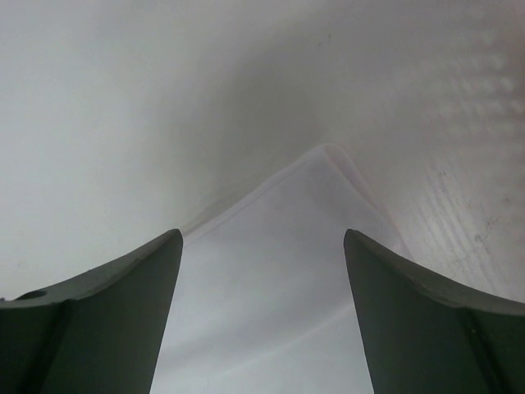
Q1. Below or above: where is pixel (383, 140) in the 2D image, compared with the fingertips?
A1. In the 2D image, pixel (383, 140) is above the fingertips.

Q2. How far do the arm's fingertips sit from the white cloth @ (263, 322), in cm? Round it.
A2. Looks like 9 centimeters.

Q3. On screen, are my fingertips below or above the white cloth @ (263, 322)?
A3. The fingertips appear above the white cloth @ (263, 322) in the picture.

